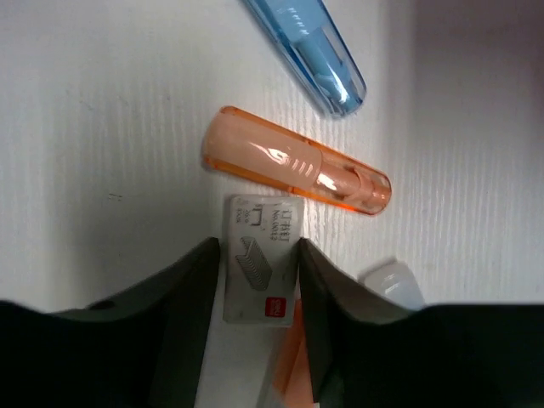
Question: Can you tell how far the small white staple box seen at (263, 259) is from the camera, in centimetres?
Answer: approximately 13.9 centimetres

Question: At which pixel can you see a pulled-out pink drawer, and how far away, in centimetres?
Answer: pulled-out pink drawer not visible

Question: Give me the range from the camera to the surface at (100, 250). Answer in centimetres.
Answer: approximately 14.5 centimetres

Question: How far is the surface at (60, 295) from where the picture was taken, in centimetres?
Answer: approximately 14.5 centimetres

